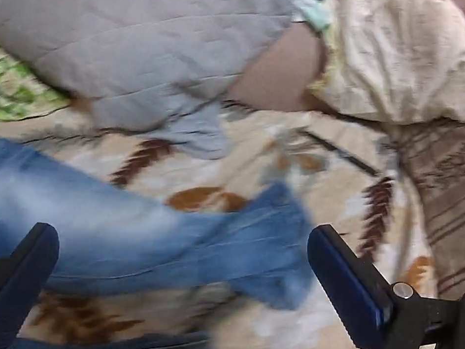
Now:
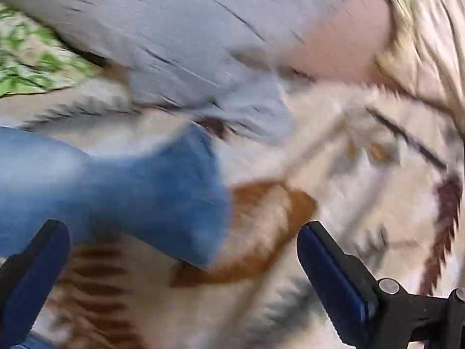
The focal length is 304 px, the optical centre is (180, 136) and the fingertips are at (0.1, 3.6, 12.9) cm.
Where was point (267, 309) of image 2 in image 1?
[212, 288]
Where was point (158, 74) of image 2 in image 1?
[117, 104]
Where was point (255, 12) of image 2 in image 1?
[197, 51]
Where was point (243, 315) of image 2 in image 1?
[192, 293]
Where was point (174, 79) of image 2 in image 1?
[130, 108]
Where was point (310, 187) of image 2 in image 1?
[244, 192]
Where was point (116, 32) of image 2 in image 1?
[82, 69]
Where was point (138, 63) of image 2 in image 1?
[101, 94]
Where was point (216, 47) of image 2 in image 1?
[165, 82]
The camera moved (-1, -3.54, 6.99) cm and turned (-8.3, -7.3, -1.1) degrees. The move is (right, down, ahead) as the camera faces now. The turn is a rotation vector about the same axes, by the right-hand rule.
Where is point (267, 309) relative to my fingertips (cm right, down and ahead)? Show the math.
In image 1: (212, 288)
Lens distortion: too large to triangulate
Depth by eye ≈ 21.2 cm
Right of the camera ≈ 7.1 cm
Down from the camera ≈ 14.2 cm
From the fingertips = (right, down, depth) − fingertips = (7.1, 14.2, 21.2) − (0.1, 3.6, 12.9) = (7.0, 10.6, 8.3) cm
Between the fingers? no
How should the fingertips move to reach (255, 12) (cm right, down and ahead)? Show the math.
In image 1: (197, 51)
Lens distortion: too large to triangulate
Depth by eye ≈ 31.3 cm
Right of the camera ≈ 8.4 cm
Down from the camera ≈ -13.9 cm
From the fingertips = (right, down, depth) − fingertips = (8.4, -13.9, 31.3) − (0.1, 3.6, 12.9) = (8.3, -17.5, 18.4) cm
Between the fingers? no
